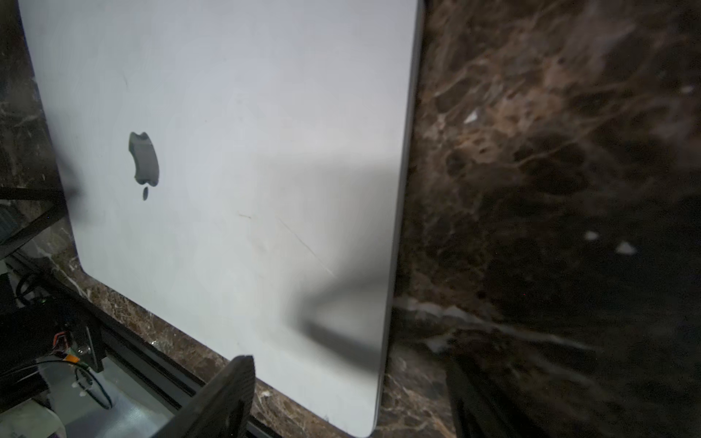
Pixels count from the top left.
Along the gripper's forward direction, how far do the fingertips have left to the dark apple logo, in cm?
8.4 centimeters
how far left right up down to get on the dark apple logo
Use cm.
12.2 centimeters to the left / 6.0 centimeters up
